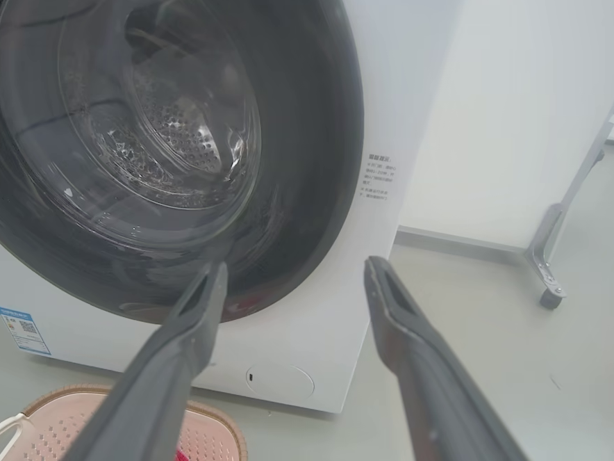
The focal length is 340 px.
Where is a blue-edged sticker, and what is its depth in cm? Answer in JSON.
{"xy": [20, 322], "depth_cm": 53.1}
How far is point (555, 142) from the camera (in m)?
0.789
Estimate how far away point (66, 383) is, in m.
0.570
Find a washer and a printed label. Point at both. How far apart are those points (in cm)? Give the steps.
Washer: at (168, 107), depth ≈ 37.7 cm
Printed label: at (378, 176), depth ≈ 32.4 cm
Gap across the image ≈ 23.4 cm
Depth gap = 37.7 - 32.4 = 5.3 cm
Total distance = √(gap across the image² + depth gap²) = √(23.4² + 5.3²) = 24.0 cm
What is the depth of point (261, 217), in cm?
32.5
